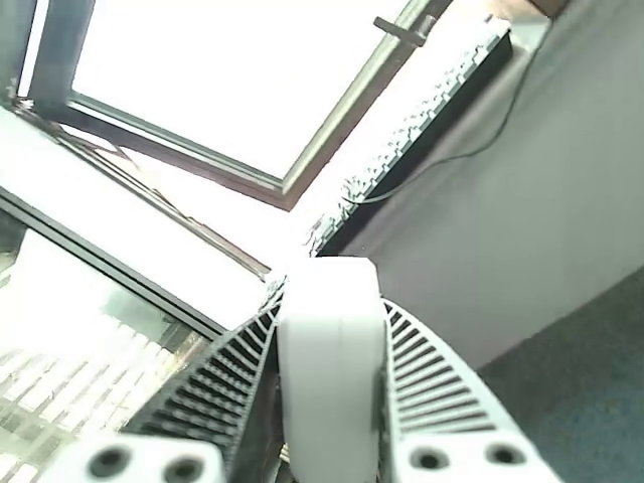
- greater camera distance (point (579, 242), point (138, 191)): Point (138, 191).
- distance camera to point (196, 57): 67.7cm.
- distance camera to point (504, 215): 55.2cm.
- more distant: point (121, 272) or point (387, 131): Point (121, 272).
- camera depth of point (445, 61): 59.7cm.
- true distance point (445, 61) to point (138, 191): 56.7cm.
